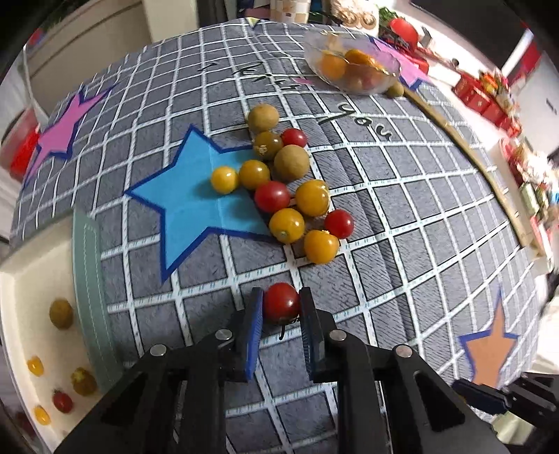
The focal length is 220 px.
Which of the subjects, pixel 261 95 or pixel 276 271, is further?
pixel 261 95

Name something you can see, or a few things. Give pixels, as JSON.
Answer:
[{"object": "white tray", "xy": [21, 279]}, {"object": "clear glass bowl", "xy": [353, 66]}]

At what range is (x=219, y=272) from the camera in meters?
0.135

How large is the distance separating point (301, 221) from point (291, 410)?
127 mm

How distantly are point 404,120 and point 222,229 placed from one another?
243 mm

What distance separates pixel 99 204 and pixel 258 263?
155 millimetres

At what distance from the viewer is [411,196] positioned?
16.7 cm

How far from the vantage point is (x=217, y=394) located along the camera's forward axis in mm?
51

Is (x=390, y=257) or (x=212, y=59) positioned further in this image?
(x=212, y=59)

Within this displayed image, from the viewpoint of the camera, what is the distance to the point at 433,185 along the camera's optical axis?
17.5 cm

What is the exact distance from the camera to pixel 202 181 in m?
0.154

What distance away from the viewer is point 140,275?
0.128m

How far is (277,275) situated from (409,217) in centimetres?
12.1

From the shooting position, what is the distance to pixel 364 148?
17.7 cm

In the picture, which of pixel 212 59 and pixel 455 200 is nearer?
pixel 455 200

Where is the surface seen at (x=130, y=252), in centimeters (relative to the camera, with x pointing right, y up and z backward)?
(-11.2, -1.0, -13.2)

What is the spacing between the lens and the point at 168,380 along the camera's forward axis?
0.058 metres

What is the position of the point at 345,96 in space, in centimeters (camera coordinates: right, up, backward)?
(7.4, 16.5, -20.3)
